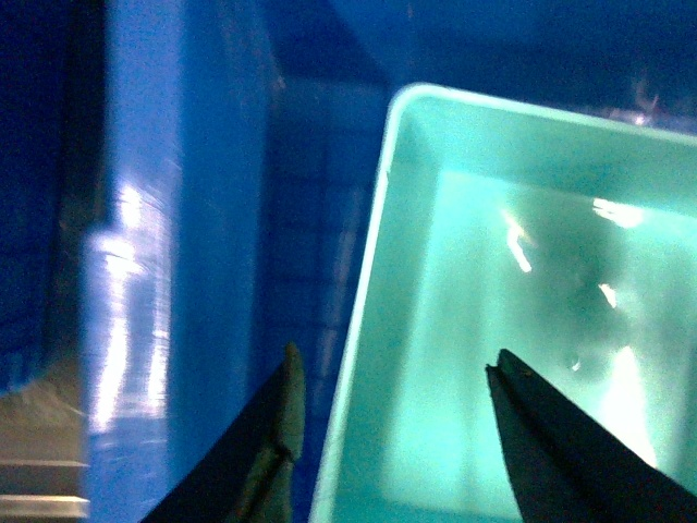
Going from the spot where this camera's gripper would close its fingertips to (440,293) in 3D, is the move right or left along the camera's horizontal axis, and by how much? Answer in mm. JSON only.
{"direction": "right", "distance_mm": 42}

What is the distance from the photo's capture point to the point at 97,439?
0.362 feet

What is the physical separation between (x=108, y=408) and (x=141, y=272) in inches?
1.38

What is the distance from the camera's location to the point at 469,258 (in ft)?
0.910

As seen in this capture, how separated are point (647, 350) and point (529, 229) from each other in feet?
0.351

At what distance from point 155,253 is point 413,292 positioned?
184 mm

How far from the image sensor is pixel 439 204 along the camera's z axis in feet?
0.907

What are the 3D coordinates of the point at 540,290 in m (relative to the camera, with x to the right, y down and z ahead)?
(0.113, 0.011, 0.278)

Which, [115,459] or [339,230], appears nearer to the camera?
[115,459]

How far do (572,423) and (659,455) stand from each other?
330 millimetres

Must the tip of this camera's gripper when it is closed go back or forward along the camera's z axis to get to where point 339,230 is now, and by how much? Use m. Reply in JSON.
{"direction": "forward", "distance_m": 0.182}

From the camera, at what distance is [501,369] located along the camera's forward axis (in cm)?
9.6

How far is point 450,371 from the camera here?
0.277m

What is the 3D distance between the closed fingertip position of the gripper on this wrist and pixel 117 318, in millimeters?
73

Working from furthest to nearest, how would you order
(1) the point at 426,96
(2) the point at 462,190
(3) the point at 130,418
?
(2) the point at 462,190
(1) the point at 426,96
(3) the point at 130,418

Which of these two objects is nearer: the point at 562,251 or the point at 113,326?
the point at 113,326

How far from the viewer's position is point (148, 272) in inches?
4.46

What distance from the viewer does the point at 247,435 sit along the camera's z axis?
0.074 metres

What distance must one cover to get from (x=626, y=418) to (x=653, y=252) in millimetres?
107

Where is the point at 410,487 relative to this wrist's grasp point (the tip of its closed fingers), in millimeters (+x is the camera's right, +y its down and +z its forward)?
(22, 109, 169)

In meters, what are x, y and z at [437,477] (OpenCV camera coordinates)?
(0.047, 0.126, 0.270)

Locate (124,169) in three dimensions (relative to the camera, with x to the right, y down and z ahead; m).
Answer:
(-0.061, -0.027, 0.113)

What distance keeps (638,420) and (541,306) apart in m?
0.094

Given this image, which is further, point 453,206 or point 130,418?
point 453,206

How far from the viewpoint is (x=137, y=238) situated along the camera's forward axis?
113 mm

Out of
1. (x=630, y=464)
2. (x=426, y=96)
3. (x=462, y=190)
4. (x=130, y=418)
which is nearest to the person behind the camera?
(x=630, y=464)

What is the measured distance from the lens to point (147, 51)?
11.4cm
